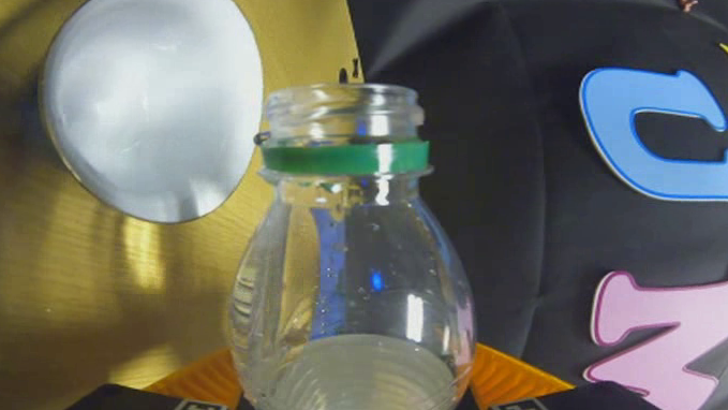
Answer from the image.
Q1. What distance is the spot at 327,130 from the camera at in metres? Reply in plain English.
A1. 0.070 m or so.

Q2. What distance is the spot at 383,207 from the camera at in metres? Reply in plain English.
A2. 0.074 m or so.

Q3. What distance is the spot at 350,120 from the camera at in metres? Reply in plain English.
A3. 0.070 m or so.

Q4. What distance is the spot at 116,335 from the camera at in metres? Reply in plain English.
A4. 0.087 m or so.

